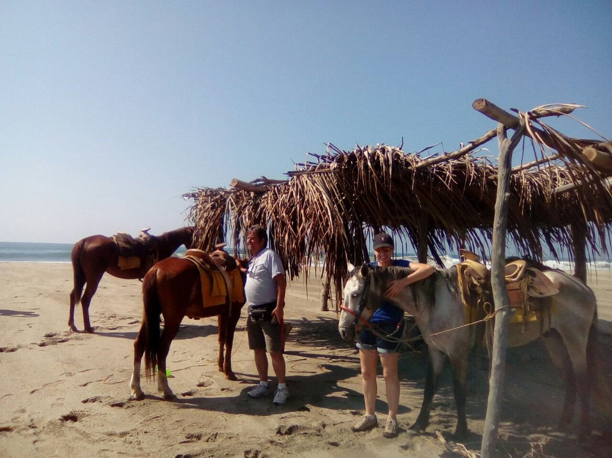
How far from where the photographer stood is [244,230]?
549 cm

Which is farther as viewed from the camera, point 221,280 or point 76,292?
point 76,292

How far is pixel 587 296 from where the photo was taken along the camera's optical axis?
130 inches

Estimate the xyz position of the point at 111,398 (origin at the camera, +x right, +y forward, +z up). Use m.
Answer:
(-1.85, 3.60, -1.62)

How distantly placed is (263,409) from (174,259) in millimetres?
1786

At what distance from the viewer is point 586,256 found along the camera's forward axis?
21.1 ft

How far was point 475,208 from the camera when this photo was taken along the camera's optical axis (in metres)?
5.43

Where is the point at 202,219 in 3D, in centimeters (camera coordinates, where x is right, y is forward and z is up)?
(-173, 629, 16)

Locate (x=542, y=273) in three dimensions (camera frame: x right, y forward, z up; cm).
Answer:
(202, 322, -38)

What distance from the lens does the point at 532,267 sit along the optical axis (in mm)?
3637

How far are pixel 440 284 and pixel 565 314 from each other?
1152 millimetres

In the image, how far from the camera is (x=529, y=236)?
205 inches

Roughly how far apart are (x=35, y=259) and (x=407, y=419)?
42.3m

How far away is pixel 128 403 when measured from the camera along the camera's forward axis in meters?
3.51

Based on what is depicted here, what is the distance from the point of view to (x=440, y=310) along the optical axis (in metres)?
3.14

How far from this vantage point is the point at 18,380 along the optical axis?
3.98m

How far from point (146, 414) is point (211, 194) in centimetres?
383

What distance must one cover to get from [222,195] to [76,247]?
9.26ft

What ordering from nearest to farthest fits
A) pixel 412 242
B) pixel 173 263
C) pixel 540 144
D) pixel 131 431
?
pixel 540 144 → pixel 131 431 → pixel 173 263 → pixel 412 242

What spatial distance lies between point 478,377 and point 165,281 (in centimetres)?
388

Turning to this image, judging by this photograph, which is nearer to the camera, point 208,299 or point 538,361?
point 208,299

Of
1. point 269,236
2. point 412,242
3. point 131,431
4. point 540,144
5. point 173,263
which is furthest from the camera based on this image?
point 412,242
